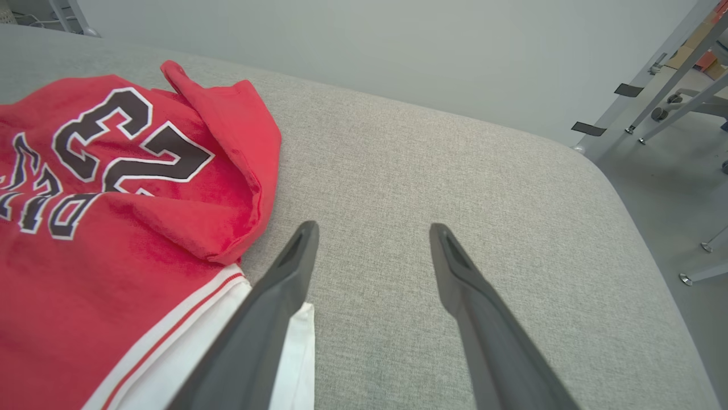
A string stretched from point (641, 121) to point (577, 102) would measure 48.4 inches.
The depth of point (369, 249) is 8.5 inches.
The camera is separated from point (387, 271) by 8.1 inches.
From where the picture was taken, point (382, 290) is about 7.8 inches away.
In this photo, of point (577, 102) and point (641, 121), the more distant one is point (641, 121).
